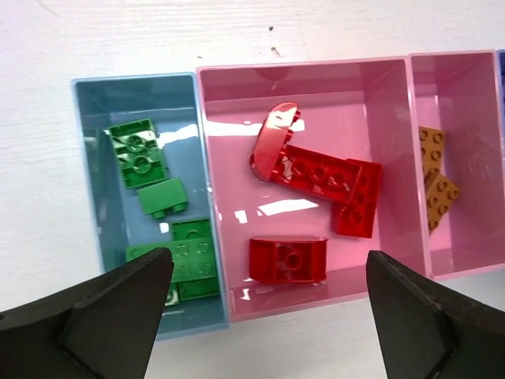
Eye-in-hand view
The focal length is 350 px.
Input: Measuring horizontal pixel position from the image's left edge, is the red lego brick @ (279,259) nearer to that edge than the green brick @ (166,196)?
Output: No
Input: If the photo were rotated 90 degrees clockwise, which would be further right: the green brick @ (166,196) or the red lego brick @ (279,259)?
Output: The green brick
Input: To tow the green brick @ (166,196) farther from the red lego brick @ (279,259), which way should the robot drag it, right or left?
Output: Left
